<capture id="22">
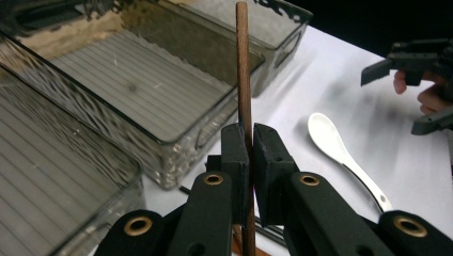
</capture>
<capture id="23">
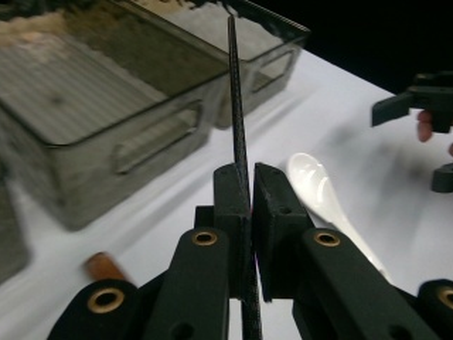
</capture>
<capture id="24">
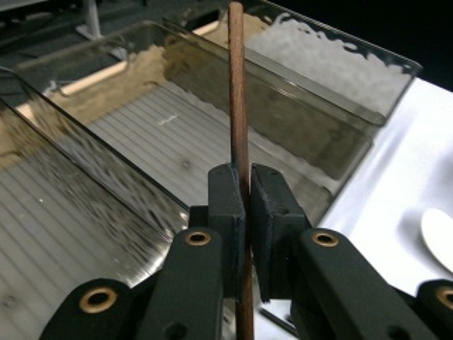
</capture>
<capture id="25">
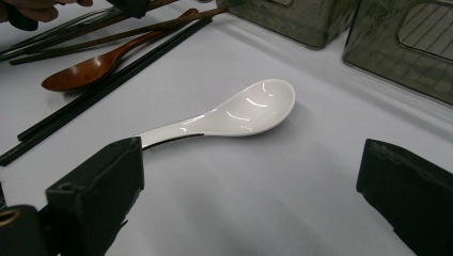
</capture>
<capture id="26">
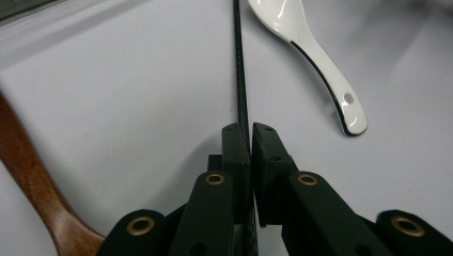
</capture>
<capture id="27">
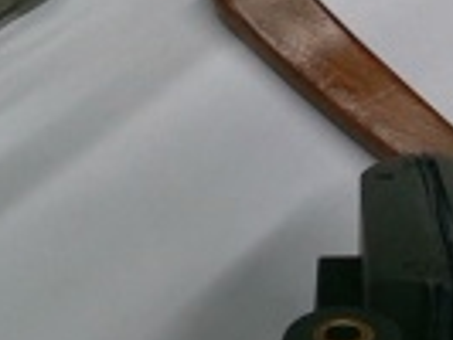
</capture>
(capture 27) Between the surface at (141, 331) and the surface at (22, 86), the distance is two inches.
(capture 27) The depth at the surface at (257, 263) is five inches.
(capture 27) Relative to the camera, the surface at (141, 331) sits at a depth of five inches.
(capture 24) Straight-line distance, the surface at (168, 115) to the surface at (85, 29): sixty-four inches.
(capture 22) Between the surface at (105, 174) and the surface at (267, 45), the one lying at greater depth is the surface at (267, 45).
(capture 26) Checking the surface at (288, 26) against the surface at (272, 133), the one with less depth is the surface at (272, 133).
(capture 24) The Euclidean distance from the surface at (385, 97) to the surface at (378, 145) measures three inches.
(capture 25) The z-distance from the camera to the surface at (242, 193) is six inches.
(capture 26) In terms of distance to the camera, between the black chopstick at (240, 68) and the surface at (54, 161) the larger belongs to the black chopstick at (240, 68).
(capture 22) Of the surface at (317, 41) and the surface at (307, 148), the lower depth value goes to the surface at (307, 148).
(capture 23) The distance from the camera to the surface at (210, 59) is ten inches.
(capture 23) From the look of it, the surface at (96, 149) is six inches from the camera.
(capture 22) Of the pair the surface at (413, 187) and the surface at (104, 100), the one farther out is the surface at (413, 187).
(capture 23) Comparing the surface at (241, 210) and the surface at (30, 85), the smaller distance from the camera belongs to the surface at (241, 210).
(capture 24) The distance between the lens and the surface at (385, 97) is fifteen inches.
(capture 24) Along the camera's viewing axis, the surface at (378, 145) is fourteen inches out.
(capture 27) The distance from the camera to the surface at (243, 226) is five inches.
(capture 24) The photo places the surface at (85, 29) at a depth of sixty-four inches.
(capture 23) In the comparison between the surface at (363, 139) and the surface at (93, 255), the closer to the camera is the surface at (93, 255).
